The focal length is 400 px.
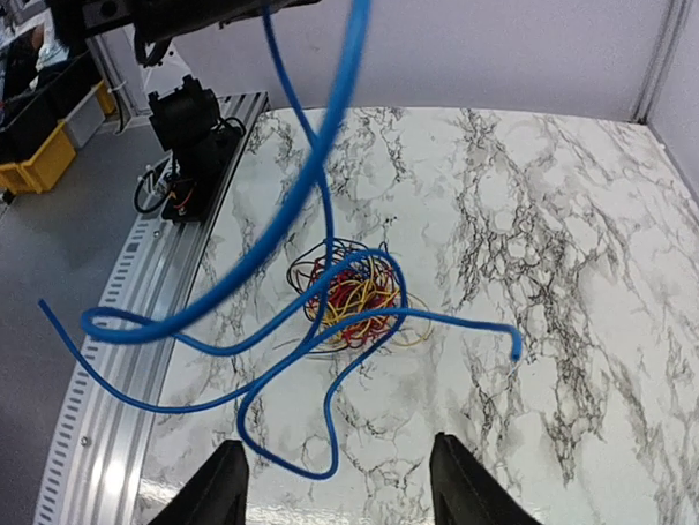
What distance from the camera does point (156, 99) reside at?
405 millimetres

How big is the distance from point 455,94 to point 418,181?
0.26m

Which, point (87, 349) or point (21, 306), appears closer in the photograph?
point (87, 349)

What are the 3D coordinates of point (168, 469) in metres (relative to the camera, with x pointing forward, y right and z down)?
(0.306, -0.164, 0.190)

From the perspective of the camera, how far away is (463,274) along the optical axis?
409mm

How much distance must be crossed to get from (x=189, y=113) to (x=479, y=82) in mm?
479

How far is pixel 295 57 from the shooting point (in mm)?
619

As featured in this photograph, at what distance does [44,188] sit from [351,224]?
1.896 ft

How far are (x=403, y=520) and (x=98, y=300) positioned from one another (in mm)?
420

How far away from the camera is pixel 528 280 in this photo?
398 mm

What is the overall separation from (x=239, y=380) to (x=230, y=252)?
16.1 cm

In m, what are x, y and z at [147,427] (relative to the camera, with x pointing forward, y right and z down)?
(0.331, -0.196, 0.162)

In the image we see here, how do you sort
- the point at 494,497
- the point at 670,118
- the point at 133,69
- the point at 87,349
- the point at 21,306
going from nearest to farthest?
the point at 494,497
the point at 87,349
the point at 21,306
the point at 670,118
the point at 133,69

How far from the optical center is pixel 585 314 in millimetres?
367

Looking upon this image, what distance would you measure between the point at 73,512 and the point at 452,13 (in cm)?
81.4

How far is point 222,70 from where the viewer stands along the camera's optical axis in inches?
25.72

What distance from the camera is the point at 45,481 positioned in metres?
0.29

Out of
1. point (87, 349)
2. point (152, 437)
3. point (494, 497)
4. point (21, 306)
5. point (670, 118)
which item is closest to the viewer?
point (494, 497)

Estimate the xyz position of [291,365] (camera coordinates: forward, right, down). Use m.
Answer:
(0.364, -0.054, 0.097)

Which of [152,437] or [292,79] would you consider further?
[292,79]

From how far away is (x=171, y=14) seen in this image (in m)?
0.08

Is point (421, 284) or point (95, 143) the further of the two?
point (95, 143)

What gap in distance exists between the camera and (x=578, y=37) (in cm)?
51.7
